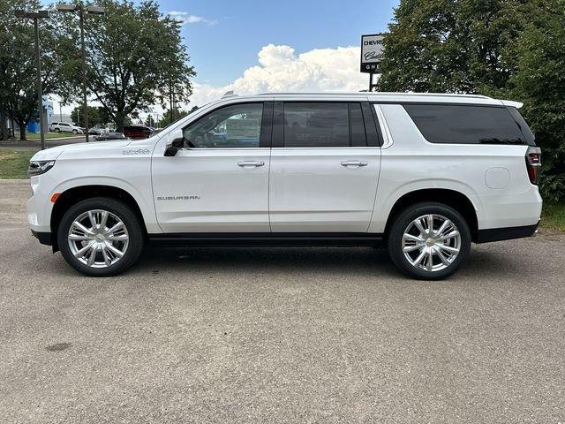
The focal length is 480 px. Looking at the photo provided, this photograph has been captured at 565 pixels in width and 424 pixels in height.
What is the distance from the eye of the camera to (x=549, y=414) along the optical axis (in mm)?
2797

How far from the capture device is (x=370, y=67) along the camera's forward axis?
21.1 metres

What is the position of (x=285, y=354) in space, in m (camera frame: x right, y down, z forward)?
(0.02, 1.03, 3.50)

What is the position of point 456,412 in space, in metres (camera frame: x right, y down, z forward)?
(1.01, 1.17, 2.82)

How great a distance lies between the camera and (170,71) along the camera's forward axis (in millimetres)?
36281

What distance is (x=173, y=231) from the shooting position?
5145 millimetres

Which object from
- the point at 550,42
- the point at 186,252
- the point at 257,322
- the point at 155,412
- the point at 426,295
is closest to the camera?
the point at 155,412

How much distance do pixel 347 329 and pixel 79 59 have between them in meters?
36.2

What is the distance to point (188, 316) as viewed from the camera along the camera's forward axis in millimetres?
4164

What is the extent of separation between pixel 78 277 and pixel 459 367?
3.91 metres

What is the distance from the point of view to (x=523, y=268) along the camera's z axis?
5.78 meters

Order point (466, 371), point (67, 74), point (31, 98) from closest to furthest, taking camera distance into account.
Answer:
point (466, 371), point (67, 74), point (31, 98)

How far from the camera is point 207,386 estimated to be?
3.08 m

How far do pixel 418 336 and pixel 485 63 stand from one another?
13.7 metres

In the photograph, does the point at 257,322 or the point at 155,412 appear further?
the point at 257,322

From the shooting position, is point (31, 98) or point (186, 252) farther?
point (31, 98)

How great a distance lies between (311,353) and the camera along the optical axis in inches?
138

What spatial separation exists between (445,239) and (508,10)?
12.0 metres

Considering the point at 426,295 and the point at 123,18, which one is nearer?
the point at 426,295

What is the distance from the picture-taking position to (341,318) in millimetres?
4148

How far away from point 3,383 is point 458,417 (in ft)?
9.22

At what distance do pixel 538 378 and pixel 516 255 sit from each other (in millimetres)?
3465

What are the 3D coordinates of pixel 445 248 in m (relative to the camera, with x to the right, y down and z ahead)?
(1.73, 0.39, 5.16)
